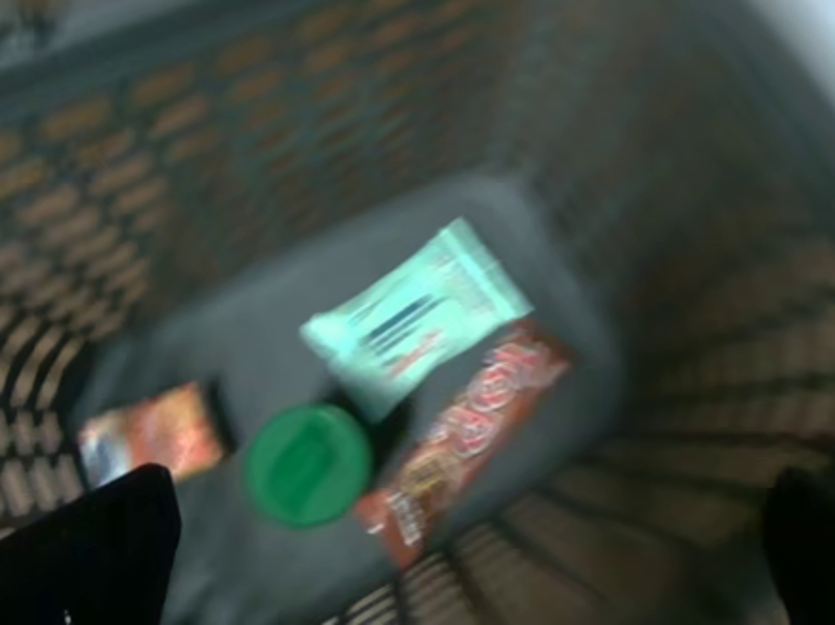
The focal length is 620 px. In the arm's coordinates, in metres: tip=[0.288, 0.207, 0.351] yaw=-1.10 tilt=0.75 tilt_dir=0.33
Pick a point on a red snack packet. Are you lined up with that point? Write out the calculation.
Red snack packet: pixel (399, 511)
Spot straight below the gripper: (394, 473)
Error right in the picture ≈ 0.004 m
Error up in the picture ≈ -0.025 m
Picture right, in the arm's axes = (cos(yaw), sin(yaw)) = (cos(-1.10), sin(-1.10)) = (0.454, -0.891)
Picture up, in the arm's axes = (-sin(yaw), cos(yaw)) = (0.891, 0.454)
Move = error right * picture right + error up * picture up = 0.004 * (0.454, -0.891) + (-0.025) * (0.891, 0.454) = (-0.020, -0.015) m
Target = tip + move = (0.288, 0.207) + (-0.020, -0.015) = (0.268, 0.192) m
Length of the move = sqrt((-0.020)^2 + (-0.015)^2) = 0.025 m
Lined up (within 0.02 m)? 0.025 >= 0.02, so no
